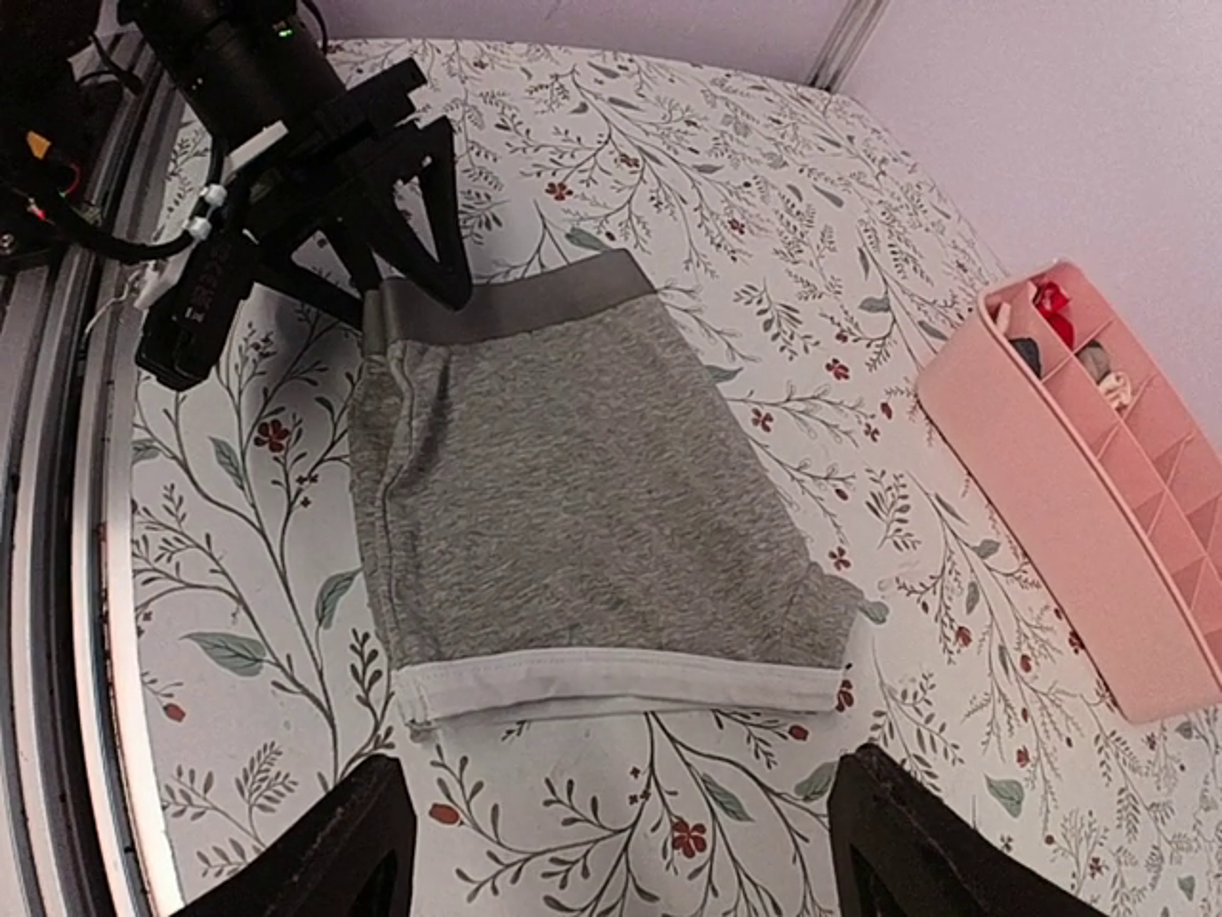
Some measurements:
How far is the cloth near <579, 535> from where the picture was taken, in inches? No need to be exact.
The depth is 10 in.
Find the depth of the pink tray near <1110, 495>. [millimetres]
The camera is 283 mm from the pink tray near <1110, 495>.
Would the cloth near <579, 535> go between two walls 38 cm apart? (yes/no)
yes
